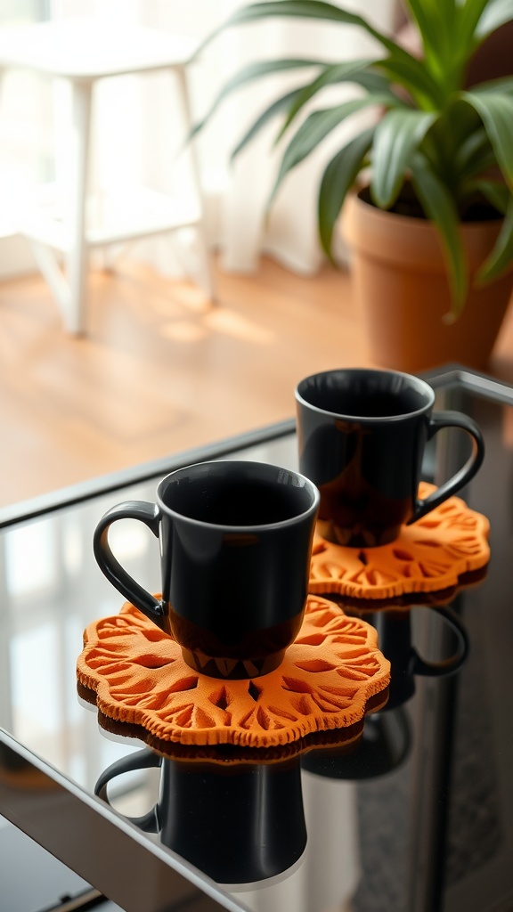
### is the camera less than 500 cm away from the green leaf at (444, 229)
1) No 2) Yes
2

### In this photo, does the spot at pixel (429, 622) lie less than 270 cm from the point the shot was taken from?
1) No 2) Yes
2

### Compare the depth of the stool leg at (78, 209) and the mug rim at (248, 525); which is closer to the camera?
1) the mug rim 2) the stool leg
1

